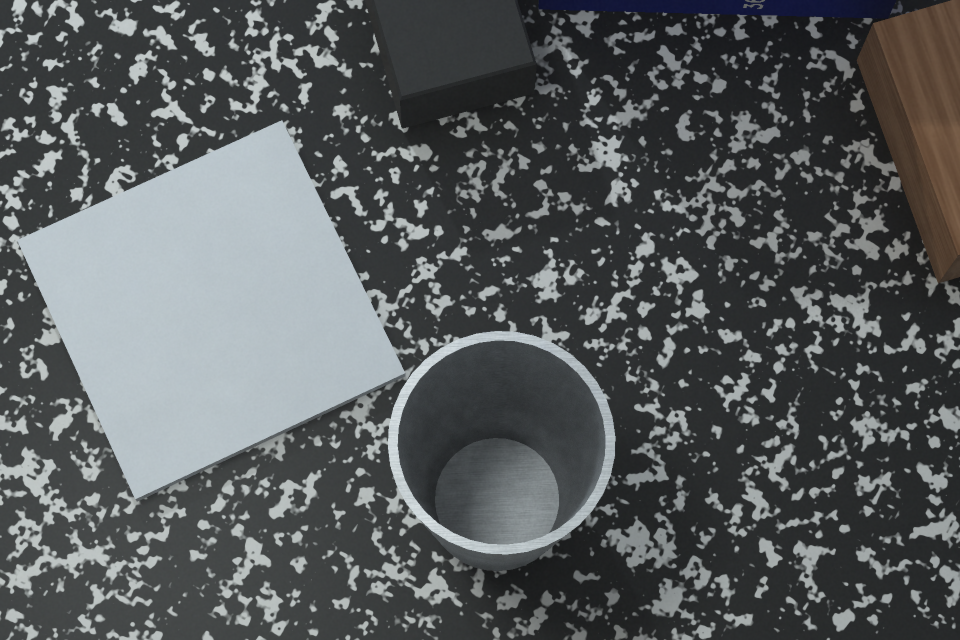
The distance between the lens and the tile at (x=210, y=310) is 89 centimetres.
Measured from the camera, the spot at (x=273, y=34) is 92 centimetres away.
The z-distance from the camera to the cup at (x=501, y=447) is 88 centimetres.
The tile at (x=210, y=310) and the cup at (x=501, y=447) sit about 11 centimetres from each other.
